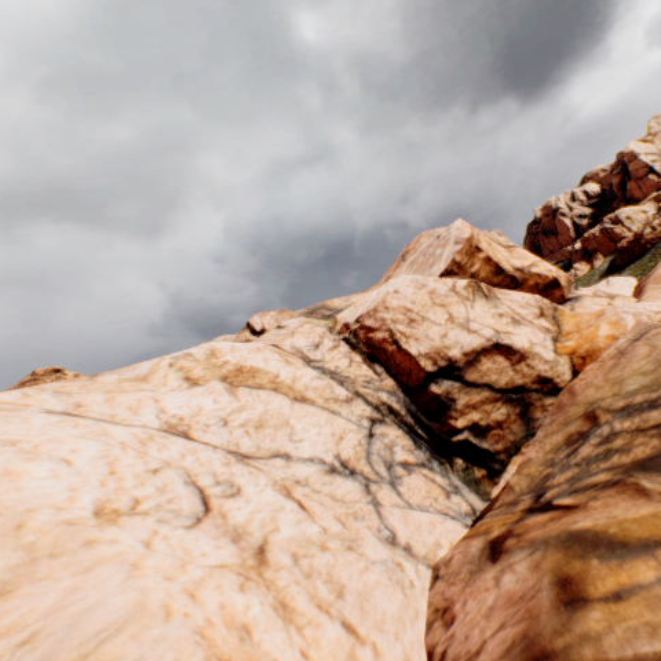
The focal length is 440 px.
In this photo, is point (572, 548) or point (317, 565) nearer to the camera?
point (572, 548)

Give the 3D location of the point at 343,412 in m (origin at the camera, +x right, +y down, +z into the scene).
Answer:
(0.48, 2.77, 14.68)

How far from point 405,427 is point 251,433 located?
617 cm

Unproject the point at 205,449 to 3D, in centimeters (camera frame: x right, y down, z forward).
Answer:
(-295, 288, 1072)

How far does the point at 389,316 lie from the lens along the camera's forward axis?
17.0 meters

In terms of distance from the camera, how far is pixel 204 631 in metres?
5.41

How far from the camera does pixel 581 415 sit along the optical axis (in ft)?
35.1

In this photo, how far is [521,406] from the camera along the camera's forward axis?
48.9ft

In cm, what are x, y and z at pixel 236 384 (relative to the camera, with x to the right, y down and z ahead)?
(-285, 170, 1373)

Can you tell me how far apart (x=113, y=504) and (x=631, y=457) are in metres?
9.42

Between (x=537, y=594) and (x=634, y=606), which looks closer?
(x=634, y=606)

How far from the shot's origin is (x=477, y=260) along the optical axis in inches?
788

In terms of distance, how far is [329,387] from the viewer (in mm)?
15369

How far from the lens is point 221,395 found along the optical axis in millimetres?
13440

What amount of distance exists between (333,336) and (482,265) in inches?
309

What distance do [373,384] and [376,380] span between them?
29 centimetres

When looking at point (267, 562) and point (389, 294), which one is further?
point (389, 294)

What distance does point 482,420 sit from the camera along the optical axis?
15.2 m

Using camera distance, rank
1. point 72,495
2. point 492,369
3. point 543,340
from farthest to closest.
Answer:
point 543,340 → point 492,369 → point 72,495

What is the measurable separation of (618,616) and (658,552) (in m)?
1.00

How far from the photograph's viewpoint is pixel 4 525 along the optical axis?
20.9 feet

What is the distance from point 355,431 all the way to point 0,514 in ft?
31.2

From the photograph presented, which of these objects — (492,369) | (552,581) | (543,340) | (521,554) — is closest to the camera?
(552,581)
